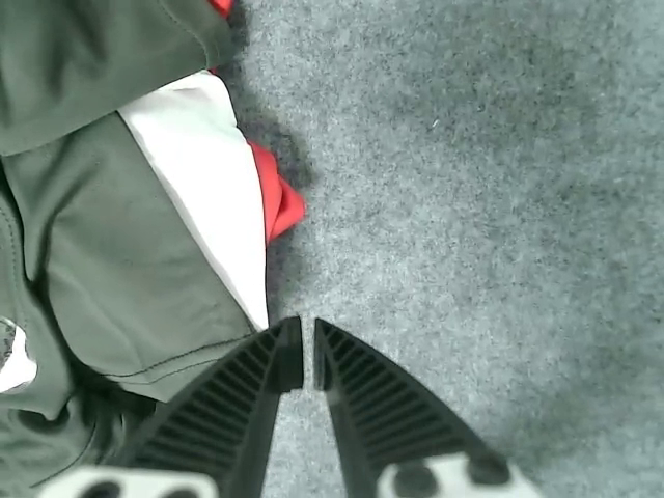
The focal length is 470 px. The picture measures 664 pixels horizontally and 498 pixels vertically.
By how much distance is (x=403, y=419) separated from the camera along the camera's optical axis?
0.09m

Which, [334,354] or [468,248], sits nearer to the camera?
[334,354]

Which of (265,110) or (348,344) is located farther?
(265,110)

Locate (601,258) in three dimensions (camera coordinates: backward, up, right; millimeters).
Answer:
(-199, -6, 116)

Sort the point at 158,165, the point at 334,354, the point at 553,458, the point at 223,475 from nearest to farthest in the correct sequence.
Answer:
the point at 223,475 < the point at 334,354 < the point at 158,165 < the point at 553,458

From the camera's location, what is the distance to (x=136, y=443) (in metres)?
0.08

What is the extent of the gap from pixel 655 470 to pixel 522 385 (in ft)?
0.29

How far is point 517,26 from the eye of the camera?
0.17 m

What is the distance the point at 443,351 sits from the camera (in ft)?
0.69

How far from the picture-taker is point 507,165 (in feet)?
0.61

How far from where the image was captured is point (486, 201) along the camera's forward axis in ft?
0.62

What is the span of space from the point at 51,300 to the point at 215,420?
0.11 meters

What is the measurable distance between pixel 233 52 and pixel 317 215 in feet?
0.23

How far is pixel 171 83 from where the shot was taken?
155 mm

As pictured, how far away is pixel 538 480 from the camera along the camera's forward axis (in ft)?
0.76

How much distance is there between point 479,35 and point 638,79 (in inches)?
2.52

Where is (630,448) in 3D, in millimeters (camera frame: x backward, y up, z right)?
(-226, -98, 147)

